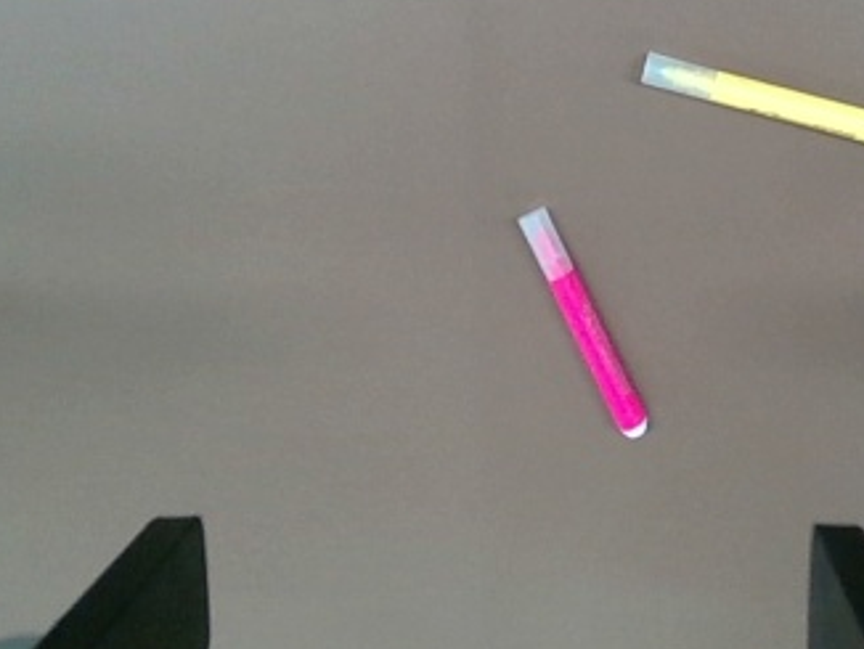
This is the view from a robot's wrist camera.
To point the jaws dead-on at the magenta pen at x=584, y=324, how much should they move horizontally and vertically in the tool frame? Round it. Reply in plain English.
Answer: Aligning the claw with the magenta pen at x=584, y=324 in the tool frame takes 1cm to the right and 6cm down.
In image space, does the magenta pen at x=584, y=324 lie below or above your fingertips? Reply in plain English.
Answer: The magenta pen at x=584, y=324 appears above the fingertips in the image.
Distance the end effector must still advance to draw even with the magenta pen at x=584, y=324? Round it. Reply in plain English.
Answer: The forward offset of the magenta pen at x=584, y=324 from the gripper's fingertips along the tool axis is 36cm.
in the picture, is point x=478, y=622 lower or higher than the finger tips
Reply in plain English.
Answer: In the picture, point x=478, y=622 appears lower than the finger tips.
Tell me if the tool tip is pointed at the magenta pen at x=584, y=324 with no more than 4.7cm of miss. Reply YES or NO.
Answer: NO
